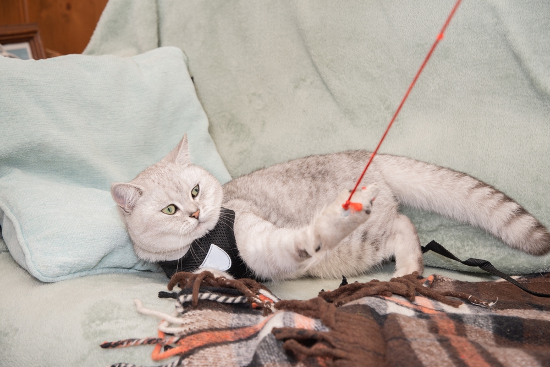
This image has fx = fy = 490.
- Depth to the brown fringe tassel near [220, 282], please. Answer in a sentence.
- The distance from the camera to the brown fringe tassel near [220, 282] is 0.507 meters.
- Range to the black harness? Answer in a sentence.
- By my estimate, the black harness is 0.611 meters from the camera.
